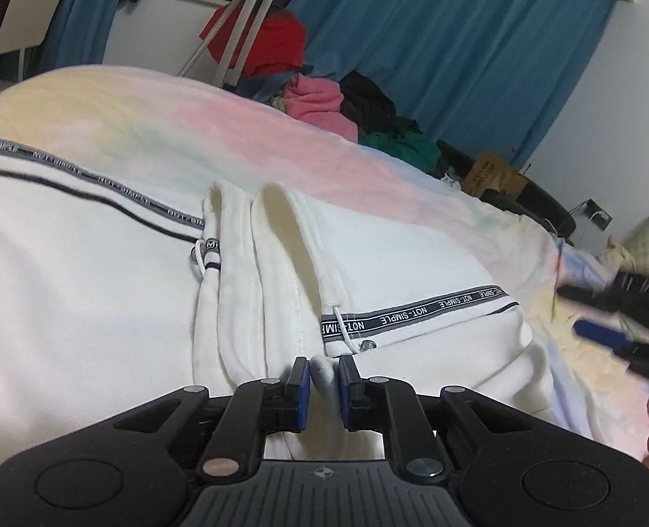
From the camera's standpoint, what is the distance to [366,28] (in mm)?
1335

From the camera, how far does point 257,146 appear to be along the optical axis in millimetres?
464

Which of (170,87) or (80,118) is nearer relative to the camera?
(80,118)

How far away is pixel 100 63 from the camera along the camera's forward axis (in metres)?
1.207

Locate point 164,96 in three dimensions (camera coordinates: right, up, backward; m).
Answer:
(-0.234, 0.250, -0.432)

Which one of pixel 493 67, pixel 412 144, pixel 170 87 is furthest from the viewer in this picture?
pixel 493 67

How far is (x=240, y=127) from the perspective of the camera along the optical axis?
47.8cm

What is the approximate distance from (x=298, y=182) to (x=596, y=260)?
134.7 centimetres

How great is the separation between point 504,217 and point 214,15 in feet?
4.079

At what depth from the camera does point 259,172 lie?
1.377 ft

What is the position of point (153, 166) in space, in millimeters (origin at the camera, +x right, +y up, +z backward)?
(-178, 104, -322)

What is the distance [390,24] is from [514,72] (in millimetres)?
730

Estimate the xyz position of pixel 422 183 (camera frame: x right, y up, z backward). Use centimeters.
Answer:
(19.7, 16.4, -67.0)

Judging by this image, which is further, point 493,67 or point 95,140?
point 493,67

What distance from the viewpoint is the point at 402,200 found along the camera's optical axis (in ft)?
1.802

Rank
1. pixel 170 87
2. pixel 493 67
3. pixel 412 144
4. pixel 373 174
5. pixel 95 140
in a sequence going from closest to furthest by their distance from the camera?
1. pixel 95 140
2. pixel 170 87
3. pixel 373 174
4. pixel 412 144
5. pixel 493 67

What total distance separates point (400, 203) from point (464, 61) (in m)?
1.447

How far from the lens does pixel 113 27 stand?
1.147m

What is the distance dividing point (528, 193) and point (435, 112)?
2.101ft

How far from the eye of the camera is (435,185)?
2.292 ft

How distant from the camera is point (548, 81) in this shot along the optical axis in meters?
1.488

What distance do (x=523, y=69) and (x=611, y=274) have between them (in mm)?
1199

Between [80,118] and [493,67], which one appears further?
[493,67]
